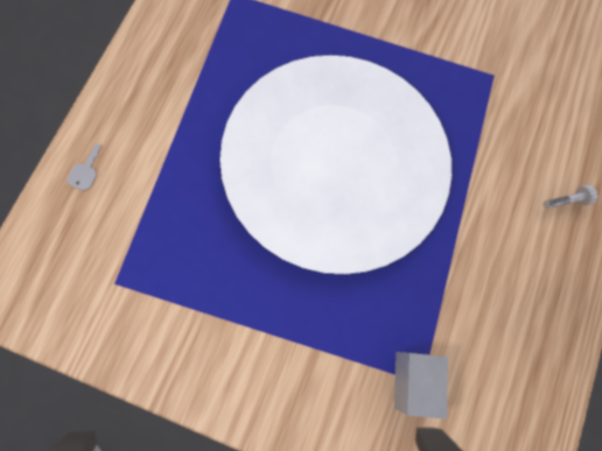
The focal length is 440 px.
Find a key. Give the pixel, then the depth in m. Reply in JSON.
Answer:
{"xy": [84, 171], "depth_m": 0.394}

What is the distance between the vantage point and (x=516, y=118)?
45.3 centimetres

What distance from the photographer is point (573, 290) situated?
1.353 feet

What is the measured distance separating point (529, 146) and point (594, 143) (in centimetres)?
6.9

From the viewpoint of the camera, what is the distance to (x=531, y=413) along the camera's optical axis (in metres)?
0.38

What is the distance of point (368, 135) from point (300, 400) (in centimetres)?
25.2

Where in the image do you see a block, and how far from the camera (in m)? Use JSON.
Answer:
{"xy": [421, 385], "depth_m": 0.343}

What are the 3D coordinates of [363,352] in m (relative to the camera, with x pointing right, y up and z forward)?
(0.054, -0.112, 0.379)

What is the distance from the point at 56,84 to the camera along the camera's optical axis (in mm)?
1386

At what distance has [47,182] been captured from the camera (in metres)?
0.39

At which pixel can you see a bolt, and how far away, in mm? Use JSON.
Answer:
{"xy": [580, 196], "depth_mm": 422}

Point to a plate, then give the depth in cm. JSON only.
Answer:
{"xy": [336, 164], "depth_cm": 41.7}

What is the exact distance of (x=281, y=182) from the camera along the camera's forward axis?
408mm

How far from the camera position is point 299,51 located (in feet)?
1.47

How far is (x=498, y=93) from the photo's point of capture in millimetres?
458

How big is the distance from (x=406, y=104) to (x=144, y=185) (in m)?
0.26

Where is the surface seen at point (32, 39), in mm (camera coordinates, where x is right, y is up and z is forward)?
(-881, 609, 1418)

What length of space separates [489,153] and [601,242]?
135 millimetres
